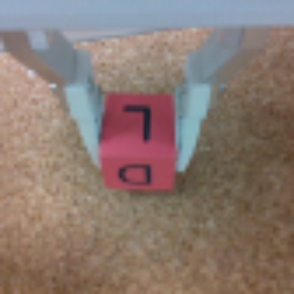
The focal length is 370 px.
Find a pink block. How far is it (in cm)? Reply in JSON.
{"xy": [138, 152], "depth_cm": 17.1}
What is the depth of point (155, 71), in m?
0.238
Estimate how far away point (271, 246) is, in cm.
18.3
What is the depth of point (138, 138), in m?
0.174
